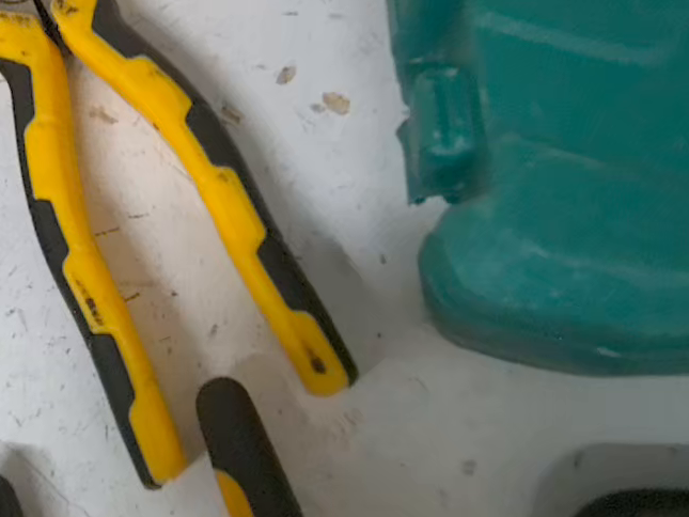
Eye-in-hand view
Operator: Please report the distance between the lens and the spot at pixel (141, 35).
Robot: The spot at pixel (141, 35) sits about 0.194 m away.
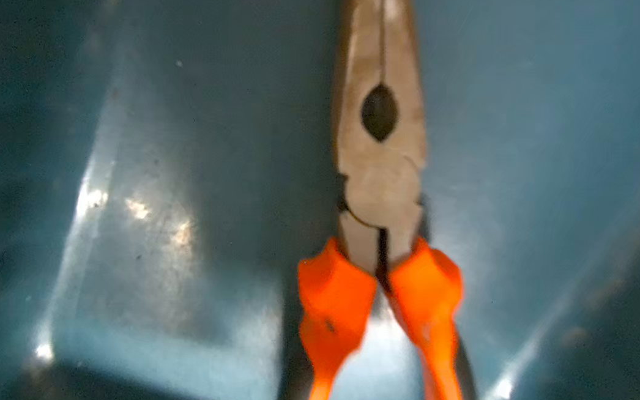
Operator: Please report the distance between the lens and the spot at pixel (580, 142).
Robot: The spot at pixel (580, 142) sits about 0.100 m away.
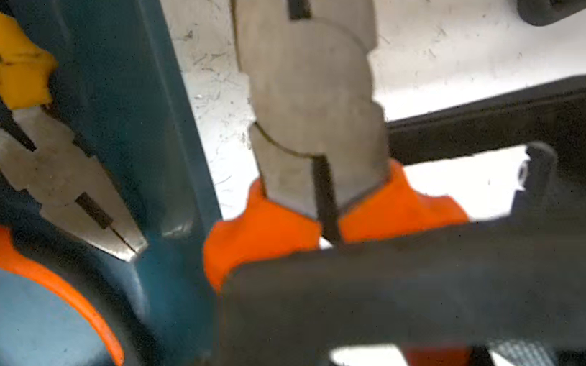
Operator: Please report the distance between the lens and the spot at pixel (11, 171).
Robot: The spot at pixel (11, 171) sits about 0.146 m away.
